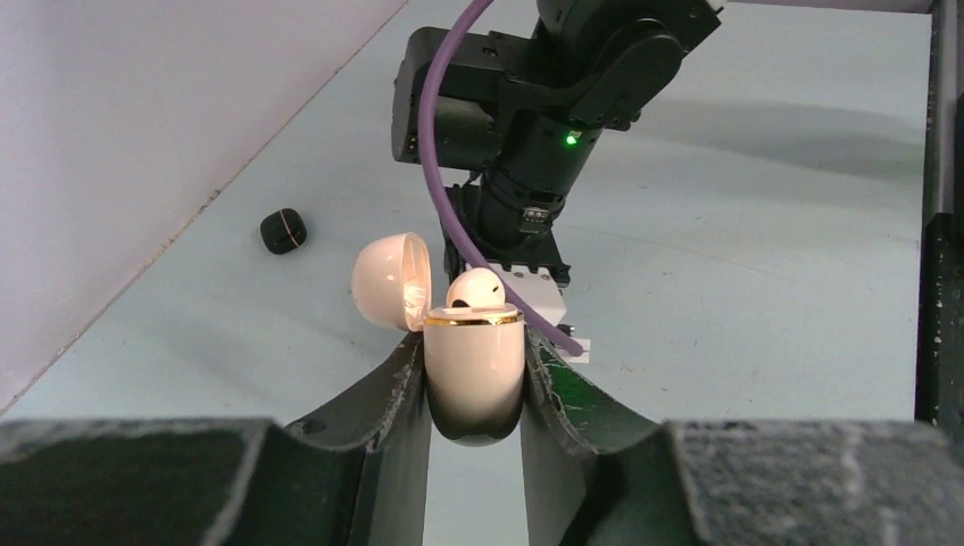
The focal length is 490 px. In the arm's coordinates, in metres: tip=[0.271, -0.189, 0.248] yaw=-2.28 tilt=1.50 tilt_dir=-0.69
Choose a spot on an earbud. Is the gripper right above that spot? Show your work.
Earbud: at (476, 290)
Where the gripper would land: (480, 336)
Error right in the picture ≈ 0.005 m
Error up in the picture ≈ -0.001 m
Picture right, in the arm's axes = (cos(yaw), sin(yaw)) = (cos(-2.28), sin(-2.28)) = (-0.651, -0.759)
Picture up, in the arm's axes = (-sin(yaw), cos(yaw)) = (0.759, -0.651)
Move = error right · picture right + error up · picture up = 0.005 · (-0.651, -0.759) + (-0.001) · (0.759, -0.651) = (-0.004, -0.003) m
New position = tip + move = (0.271, -0.189) + (-0.004, -0.003) = (0.267, -0.192) m
Length of the move = √((-0.004)² + (-0.003)²) = 0.005 m
Lined up (within 0.02 m)? 0.005 < 0.02, so yes
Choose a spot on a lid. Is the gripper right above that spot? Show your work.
Lid: at (392, 264)
Where the gripper would land: (480, 336)
Error right in the picture ≈ -0.009 m
Error up in the picture ≈ -0.010 m, ignoring height (the point only appears above the landing spot because of the viewpoint)
Picture right, in the arm's axes = (cos(yaw), sin(yaw)) = (cos(-2.28), sin(-2.28)) = (-0.651, -0.759)
Picture up, in the arm's axes = (-sin(yaw), cos(yaw)) = (0.759, -0.651)
Move = error right · picture right + error up · picture up = -0.009 · (-0.651, -0.759) + (-0.010) · (0.759, -0.651) = (-0.002, 0.013) m
New position = tip + move = (0.271, -0.189) + (-0.002, 0.013) = (0.269, -0.176) m
Length of the move = √((-0.002)² + 0.013²) = 0.013 m
Lined up (within 0.02 m)? 0.013 < 0.02, so yes
